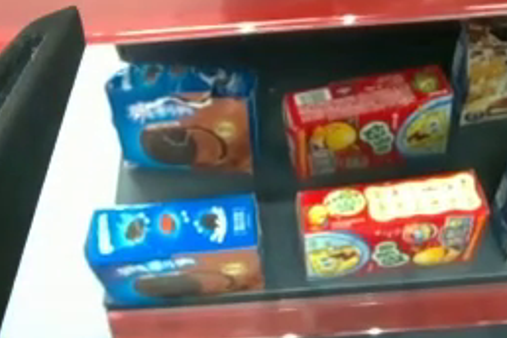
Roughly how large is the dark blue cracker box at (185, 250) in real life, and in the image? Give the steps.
Actual size ≈ 12.5 cm
Edges: (89, 260), (257, 243)
Apparent size = √((257 − 89)² + (260 − 243)²) = 169 px
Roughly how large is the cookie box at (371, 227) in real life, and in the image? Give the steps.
Actual size ≈ 14.4 cm
Edges: (302, 236), (490, 214)
Apparent size = √((490 − 302)² + (236 − 214)²) = 189 px
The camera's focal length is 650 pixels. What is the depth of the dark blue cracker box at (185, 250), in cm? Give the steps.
Distance = focal length × actual size / apparent size = 650 × 12.5 / 169 = 48.1 cm
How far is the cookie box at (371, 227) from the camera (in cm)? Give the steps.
Distance = focal length × actual size / apparent size = 650 × 14.4 / 189 = 49.5 cm
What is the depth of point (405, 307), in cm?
52.8
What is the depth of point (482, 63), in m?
0.56
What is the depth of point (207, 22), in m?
0.25
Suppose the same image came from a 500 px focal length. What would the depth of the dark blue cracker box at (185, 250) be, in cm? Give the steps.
Distance = focal length × actual size / apparent size = 500 × 12.5 / 169 = 37.0 cm
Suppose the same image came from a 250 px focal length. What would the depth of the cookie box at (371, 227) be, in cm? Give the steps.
Distance = focal length × actual size / apparent size = 250 × 14.4 / 189 = 19.0 cm
